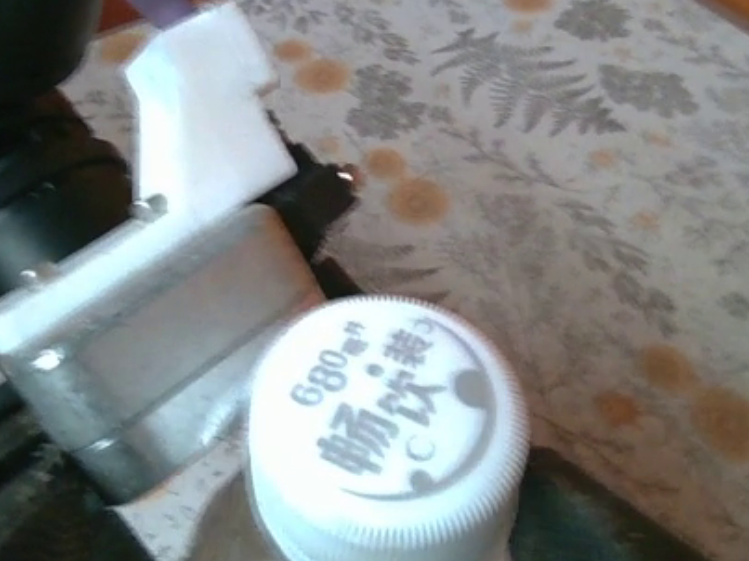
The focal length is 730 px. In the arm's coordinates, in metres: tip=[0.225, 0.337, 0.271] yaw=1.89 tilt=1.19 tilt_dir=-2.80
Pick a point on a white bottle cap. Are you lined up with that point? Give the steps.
White bottle cap: at (389, 443)
Going straight down, the gripper lands at: (298, 486)
Gap right in the image ≈ 0.011 m
Gap up in the image ≈ -0.006 m (measured parallel to the ground, though from here the point appears above the landing spot)
Image right, in the arm's axes = (cos(yaw), sin(yaw)) = (cos(1.89), sin(1.89)) = (-0.314, 0.949)
Image up, in the arm's axes = (-sin(yaw), cos(yaw)) = (-0.949, -0.314)
Move = gap right × image right + gap up × image up = 0.011 × (-0.314, 0.949) + (-0.006) × (-0.949, -0.314) = (0.002, 0.012) m
Target = tip + move = (0.225, 0.337) + (0.002, 0.012) = (0.227, 0.349) m
Length of the move = √(0.002² + 0.012²) = 0.012 m
Lined up (within 0.02 m)? 0.012 < 0.02, so yes
